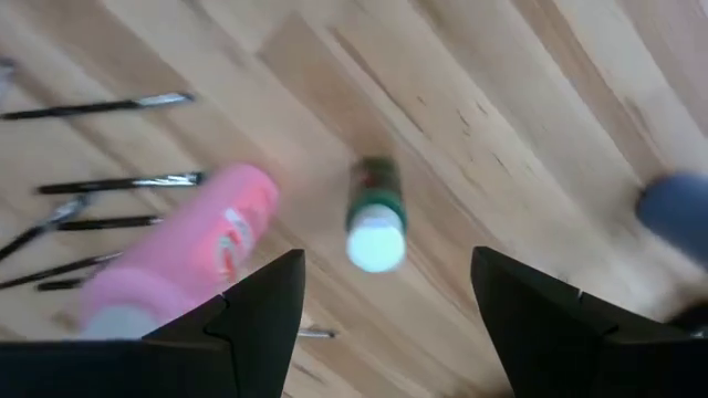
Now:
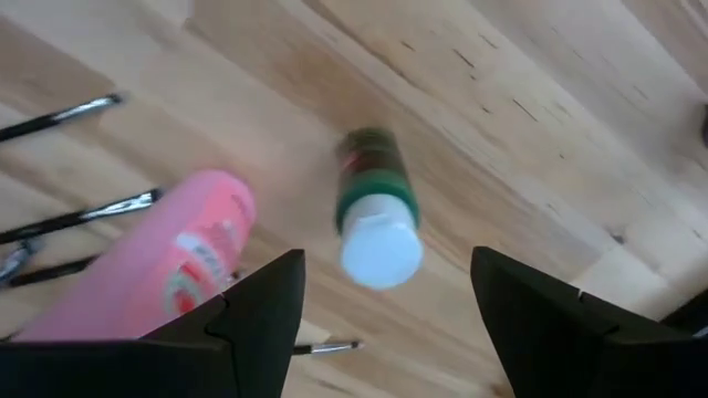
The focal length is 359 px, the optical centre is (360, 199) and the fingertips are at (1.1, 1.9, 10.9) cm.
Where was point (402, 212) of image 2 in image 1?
[396, 222]
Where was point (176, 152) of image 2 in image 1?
[223, 145]
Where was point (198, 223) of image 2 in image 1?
[237, 204]
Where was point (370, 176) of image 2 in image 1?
[375, 191]
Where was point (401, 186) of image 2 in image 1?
[397, 203]
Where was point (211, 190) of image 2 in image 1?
[246, 181]
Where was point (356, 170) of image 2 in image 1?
[366, 186]
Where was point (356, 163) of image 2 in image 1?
[367, 180]
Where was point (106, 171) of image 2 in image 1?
[164, 151]
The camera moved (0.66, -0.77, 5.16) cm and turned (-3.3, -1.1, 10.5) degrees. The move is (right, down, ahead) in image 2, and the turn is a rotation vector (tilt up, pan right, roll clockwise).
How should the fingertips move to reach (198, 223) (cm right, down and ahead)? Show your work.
Match in image 1: (237, 204)
Lens distortion: small
Without the rotation = (237, 204) rotated by (3.3, 1.1, -10.5) degrees = (246, 205)
Parallax in x = 246 - 198 = 48 px
Pixels from centre = 246 - 360 = -114 px
Depth = (focal length * move right - pixels from centre * move ahead) / parallax = (359 * 0.66 - (-114) * 5.16) / 48 = (236.94 - (-588.24)) / 48 = 825.18 / 48 = 17.2 cm
Right of the camera = (x - centre x) * depth / focal length = (198 - 360) * 17.2 / 359 = -7.8 cm
Down from the camera = (y - centre y) * depth / focal length = (223 - 199) * 17.2 / 359 = 1.1 cm
From the fingertips = (right, down, depth) - fingertips = (-7.8, 1.1, 17.2) - (1.1, 1.9, 10.9) = (-8.9, -0.8, 6.3) cm
Would closing now pinch that exact spot? no
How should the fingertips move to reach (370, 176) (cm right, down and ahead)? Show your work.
Match in image 1: (375, 191)
Lens distortion: small
Without the rotation = (375, 191) rotated by (3.3, 1.1, -10.5) degrees = (378, 167)
Parallax in y = 167 - 176 = -9 px, too small to triangulate
Depth ≈ 14.4 cm
Right of the camera = (x - centre x) * depth / focal length = (370 - 360) * 14.4 / 359 = 0.4 cm
Down from the camera = (y - centre y) * depth / focal length = (176 - 199) * 14.4 / 359 = -0.9 cm
From the fingertips = (right, down, depth) - fingertips = (0.4, -0.9, 14.4) - (1.1, 1.9, 10.9) = (-0.7, -2.8, 3.5) cm
Would closing now pinch that exact spot? no
